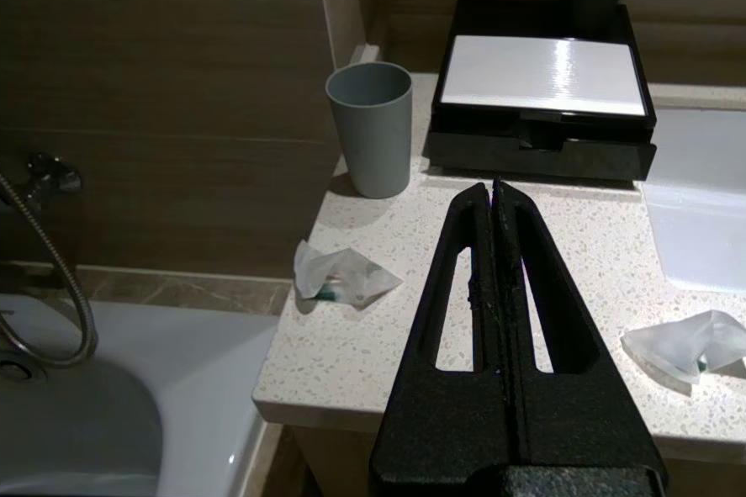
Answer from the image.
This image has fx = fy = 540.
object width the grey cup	6.6 centimetres.
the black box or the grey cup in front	The grey cup.
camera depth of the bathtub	86.8 centimetres.
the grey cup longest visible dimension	12.7 centimetres.
